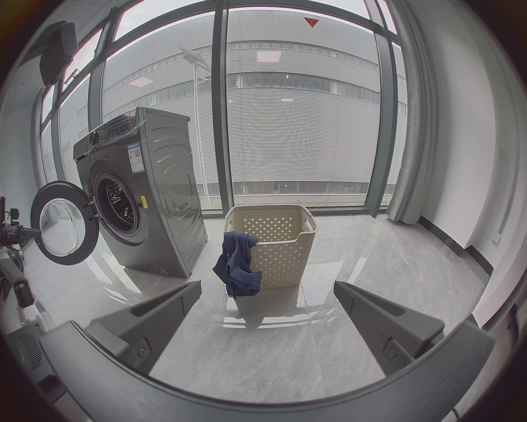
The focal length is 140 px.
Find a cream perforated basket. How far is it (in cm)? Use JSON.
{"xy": [284, 230], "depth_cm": 77.4}
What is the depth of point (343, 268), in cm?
74.9
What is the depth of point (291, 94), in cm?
92.7
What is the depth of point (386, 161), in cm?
103.0
